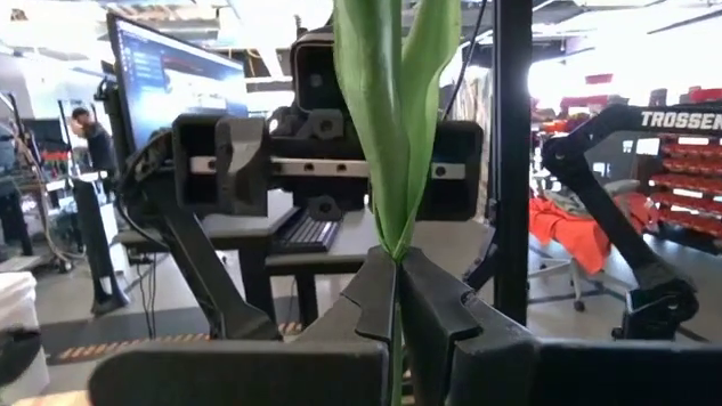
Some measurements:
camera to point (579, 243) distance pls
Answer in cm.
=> ~223 centimetres
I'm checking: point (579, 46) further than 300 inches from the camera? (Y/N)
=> N
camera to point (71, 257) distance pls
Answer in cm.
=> ~359 centimetres
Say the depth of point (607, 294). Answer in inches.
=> ~96 inches
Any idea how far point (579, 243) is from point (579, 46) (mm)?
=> ~3341 millimetres
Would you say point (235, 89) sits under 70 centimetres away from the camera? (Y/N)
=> N
